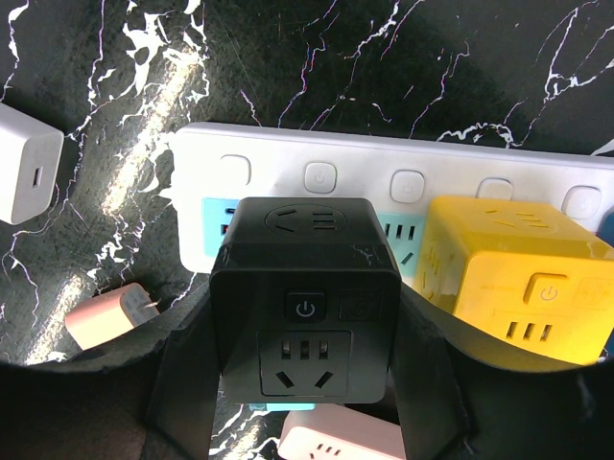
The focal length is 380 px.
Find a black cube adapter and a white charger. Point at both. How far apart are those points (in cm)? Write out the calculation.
Black cube adapter: pixel (305, 278), depth ~ 11.3 cm
White charger: pixel (31, 144), depth ~ 18.7 cm
Offset across the image ~ 15.1 cm
Depth offset = 18.7 - 11.3 = 7.4 cm
Straight-line distance = sqrt(offset across the image**2 + depth offset**2) = sqrt(15.1**2 + 7.4**2) = 16.8 cm
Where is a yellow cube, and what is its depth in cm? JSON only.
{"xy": [512, 267], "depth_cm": 13.5}
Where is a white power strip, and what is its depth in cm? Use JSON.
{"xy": [231, 162], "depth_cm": 18.2}
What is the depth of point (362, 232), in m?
0.13
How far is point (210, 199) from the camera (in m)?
0.19
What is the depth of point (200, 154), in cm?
18.3
